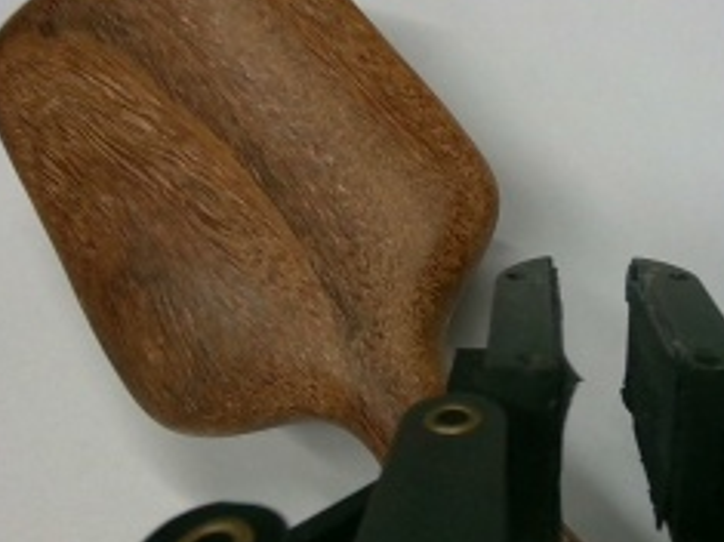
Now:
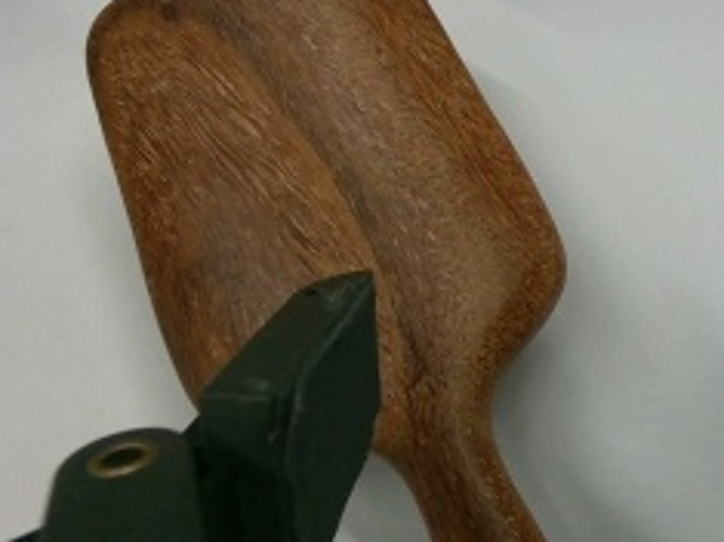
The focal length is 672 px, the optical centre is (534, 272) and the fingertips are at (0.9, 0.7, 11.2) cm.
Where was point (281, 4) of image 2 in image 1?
out of view
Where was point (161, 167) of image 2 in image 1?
[68, 185]
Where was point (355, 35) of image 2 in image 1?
[234, 4]
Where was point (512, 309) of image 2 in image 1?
[441, 245]
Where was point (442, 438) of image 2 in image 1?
[387, 392]
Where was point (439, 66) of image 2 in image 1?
[328, 15]
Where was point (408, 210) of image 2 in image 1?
[313, 168]
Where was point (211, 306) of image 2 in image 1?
[138, 311]
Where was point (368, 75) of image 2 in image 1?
[253, 41]
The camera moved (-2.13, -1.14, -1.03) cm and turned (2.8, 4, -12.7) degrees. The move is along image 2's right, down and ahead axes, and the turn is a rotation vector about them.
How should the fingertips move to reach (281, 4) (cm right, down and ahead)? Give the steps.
Match in image 1: out of view, so can't triangulate
Depth ≈ 16.1 cm
Right of the camera = (x - centre x) · depth / focal length = (281 - 534) · 16.1 / 672 = -6.1 cm
Down from the camera = (y - centre y) · depth / focal length = (4 - 272) · 16.1 / 672 = -6.4 cm
Offset = (right, down, depth) - fingertips = (-6.1, -6.4, 16.1) - (0.9, 0.7, 11.2) = (-7.0, -7.1, 4.9) cm
Between the fingers? no
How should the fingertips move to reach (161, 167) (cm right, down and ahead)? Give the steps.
Match in image 1: (68, 185)
Lens distortion: small
Without the rotation = (68, 185) rotated by (-2.8, -4, 12.7) degrees = (29, 105)
Disparity in x = 29 - 161 = -132 px
Pixels from centre = 29 - 534 = -505 px
Depth = (focal length · move right - pixels from centre · move ahead) / disparity = (672 · (-2.13) - (-505) · (-1.03)) / (-132) = (-1431.36 - 520.15) / (-132) = -1951.51 / (-132) = 14.8 cm
Right of the camera = (x - centre x) · depth / focal length = (161 - 534) · 14.8 / 672 = -8.2 cm
Down from the camera = (y - centre y) · depth / focal length = (167 - 272) · 14.8 / 672 = -2.3 cm
Offset = (right, down, depth) - fingertips = (-8.2, -2.3, 14.8) - (0.9, 0.7, 11.2) = (-9.1, -3.0, 3.6) cm
Between the fingers? no
